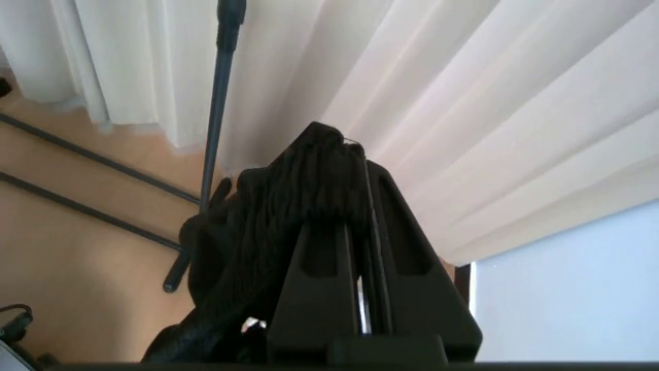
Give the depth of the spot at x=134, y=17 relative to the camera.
Approx. 31.7 in
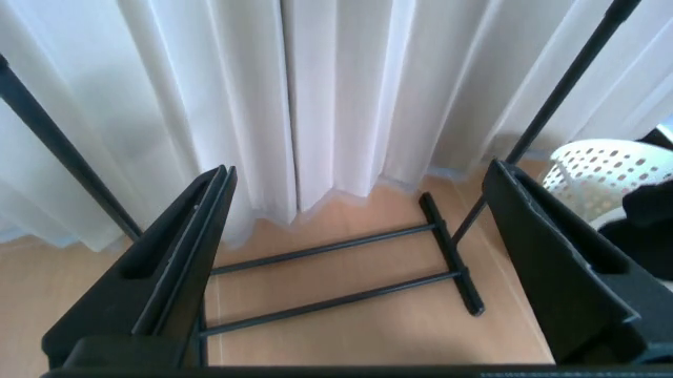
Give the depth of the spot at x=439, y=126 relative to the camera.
Approx. 37.0 in
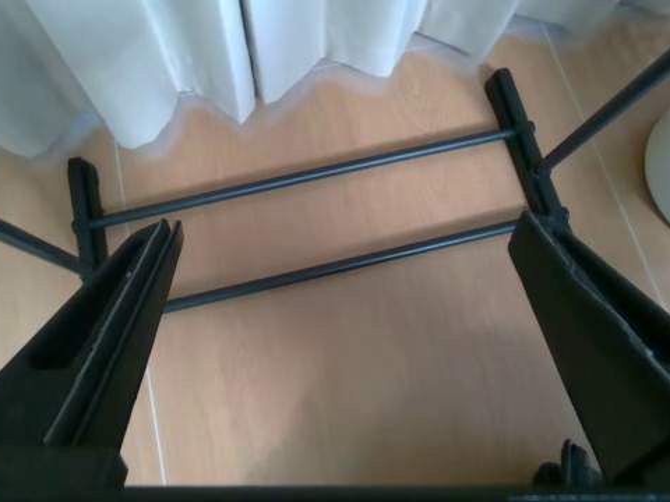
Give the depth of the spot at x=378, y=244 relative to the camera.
Approx. 30.2 in
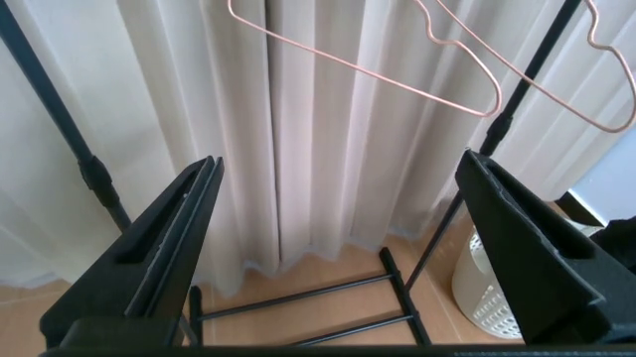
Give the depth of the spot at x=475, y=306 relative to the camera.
Approx. 43.2 in
